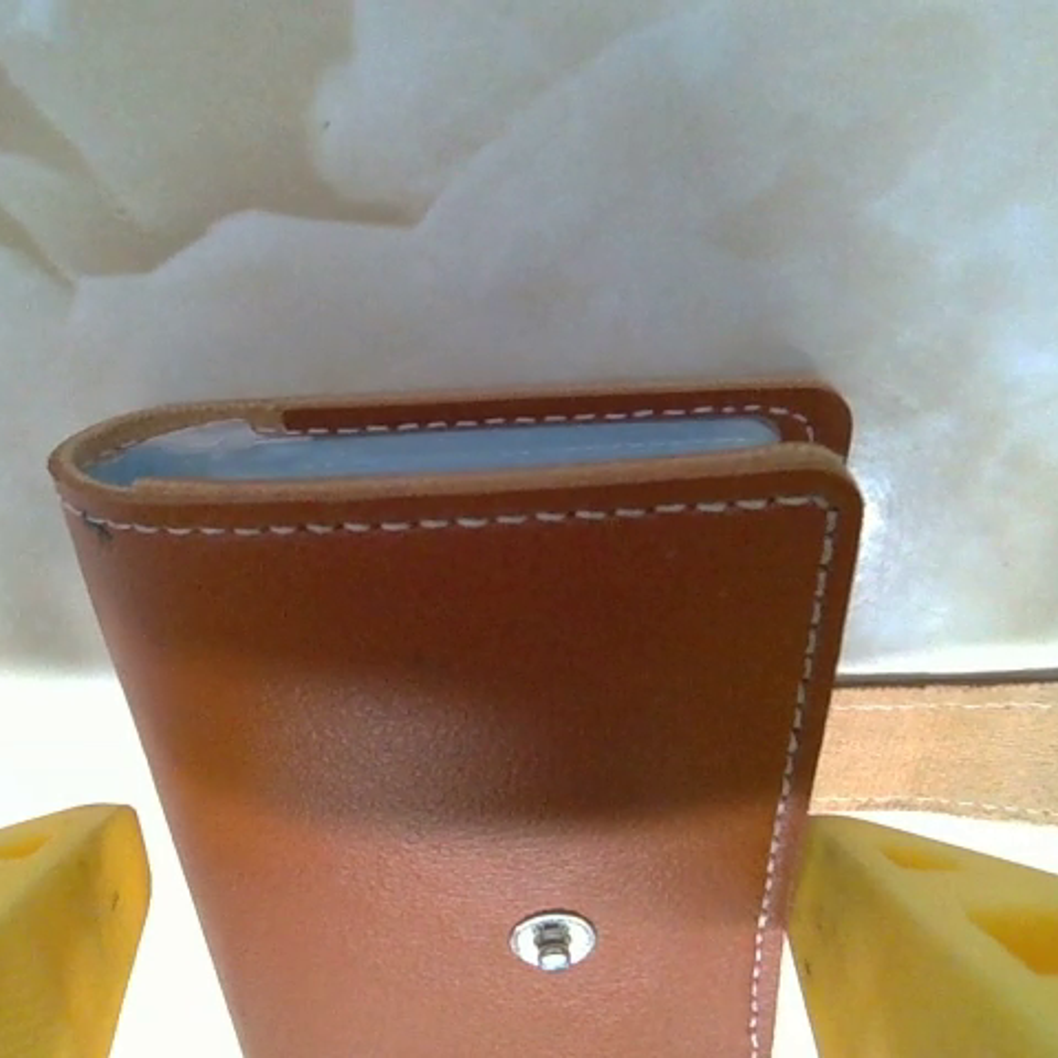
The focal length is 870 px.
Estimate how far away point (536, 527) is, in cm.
7.1
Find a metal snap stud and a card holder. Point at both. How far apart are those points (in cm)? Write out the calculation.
Metal snap stud: at (552, 942), depth: about 9.3 cm
Card holder: at (474, 662), depth: about 7.7 cm
Difference in the image plane: about 3.4 cm
Depth difference = 9.3 - 7.7 = 1.6 cm
Straight-line distance = sqrt(difference in the image plane^2 + depth difference^2) = sqrt(3.4^2 + 1.6^2) = 3.8 cm
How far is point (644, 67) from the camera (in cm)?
7.6
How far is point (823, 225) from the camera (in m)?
0.083
